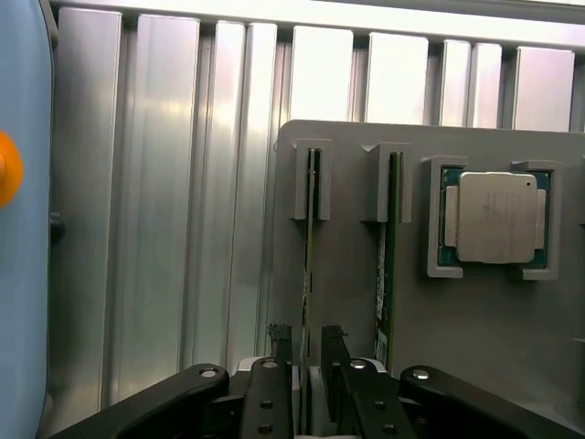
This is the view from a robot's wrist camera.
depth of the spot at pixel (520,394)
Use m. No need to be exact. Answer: 0.19 meters
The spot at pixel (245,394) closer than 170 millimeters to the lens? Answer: yes
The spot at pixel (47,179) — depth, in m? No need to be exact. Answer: 0.15 meters
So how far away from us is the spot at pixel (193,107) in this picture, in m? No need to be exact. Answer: 0.19 meters
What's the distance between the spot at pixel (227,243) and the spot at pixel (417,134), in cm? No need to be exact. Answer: 11 centimeters
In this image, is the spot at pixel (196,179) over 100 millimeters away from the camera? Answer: yes
